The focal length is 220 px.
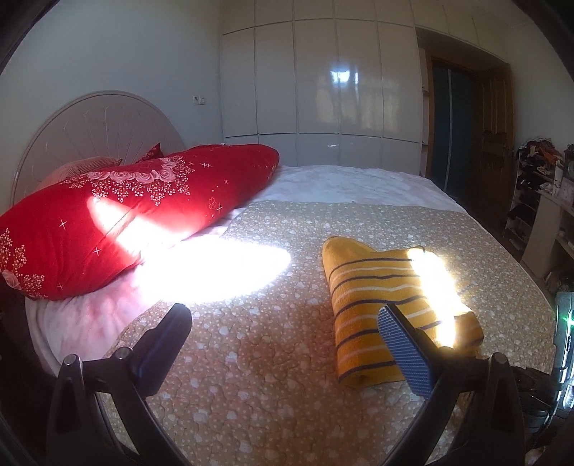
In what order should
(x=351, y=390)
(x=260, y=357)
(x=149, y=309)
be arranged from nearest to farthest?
(x=351, y=390) < (x=260, y=357) < (x=149, y=309)

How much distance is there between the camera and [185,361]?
23.9 cm

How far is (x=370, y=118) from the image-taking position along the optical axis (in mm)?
1792

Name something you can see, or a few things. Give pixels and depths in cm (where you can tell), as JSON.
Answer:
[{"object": "long red floral pillow", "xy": [118, 212], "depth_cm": 35.9}, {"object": "round white headboard", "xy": [89, 132]}]

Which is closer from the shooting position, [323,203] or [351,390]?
[351,390]

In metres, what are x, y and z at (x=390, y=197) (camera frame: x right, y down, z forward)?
(0.446, -0.183, 0.850)

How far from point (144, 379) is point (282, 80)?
2.431 metres

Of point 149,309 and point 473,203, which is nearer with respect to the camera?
point 149,309

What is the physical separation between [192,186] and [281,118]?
189.2 cm

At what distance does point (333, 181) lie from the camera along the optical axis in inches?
43.09

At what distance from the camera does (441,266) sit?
0.976 ft

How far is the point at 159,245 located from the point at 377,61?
7.686 ft

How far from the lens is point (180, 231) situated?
50.6 centimetres

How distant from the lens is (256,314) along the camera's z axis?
0.330 m

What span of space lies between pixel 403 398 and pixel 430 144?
3.233m

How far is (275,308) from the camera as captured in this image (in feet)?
1.115

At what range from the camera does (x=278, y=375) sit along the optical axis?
0.229 metres

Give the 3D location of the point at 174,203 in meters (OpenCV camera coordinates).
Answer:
(-0.259, -0.087, 0.467)
